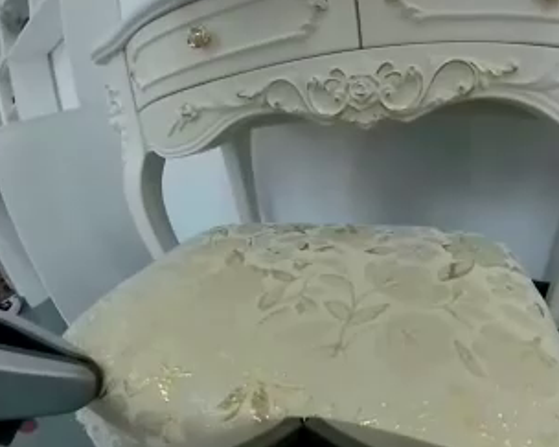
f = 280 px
Operator: Along the viewing direction, how far away is the spot at column 499, row 105 in cm? Just the number.
Robot: 27.8
Operator: please estimate depth for the spot at column 418, row 205
Use cm. Just the number.
Robot: 75.6
Operator: Estimate the distance between the camera and the spot at column 353, row 89. Use cm. Just the number.
Robot: 34.2
